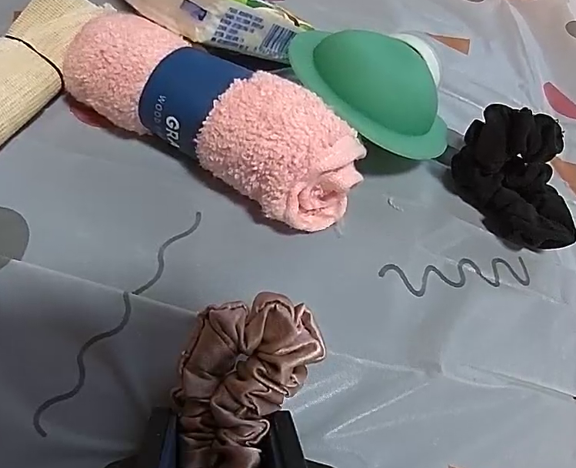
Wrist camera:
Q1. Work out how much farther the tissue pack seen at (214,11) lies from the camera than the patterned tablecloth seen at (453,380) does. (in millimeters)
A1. 24

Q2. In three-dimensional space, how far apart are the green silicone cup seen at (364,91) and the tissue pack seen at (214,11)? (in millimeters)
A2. 64

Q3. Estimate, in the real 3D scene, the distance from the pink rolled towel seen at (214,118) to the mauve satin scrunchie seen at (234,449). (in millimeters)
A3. 102

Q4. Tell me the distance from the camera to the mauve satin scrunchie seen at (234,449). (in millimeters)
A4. 98

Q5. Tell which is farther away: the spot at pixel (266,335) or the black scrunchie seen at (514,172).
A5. black scrunchie seen at (514,172)

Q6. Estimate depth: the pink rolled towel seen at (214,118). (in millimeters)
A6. 151

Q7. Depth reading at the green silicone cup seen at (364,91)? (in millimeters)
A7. 172

